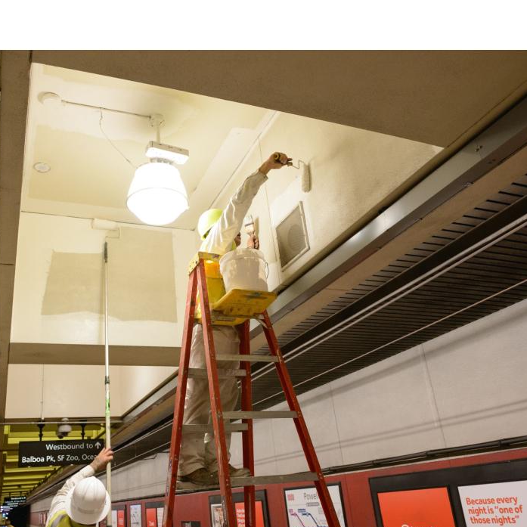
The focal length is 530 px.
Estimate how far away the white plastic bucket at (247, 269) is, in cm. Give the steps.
Opposite edges: (220, 269), (267, 269)
Physical span ≈ 25.0 cm
Span in pixels = 267 - 220 = 47 px
Depth = focal length · physical span / span in pixels = 530 · 25.0 / 47 = 281.9 cm
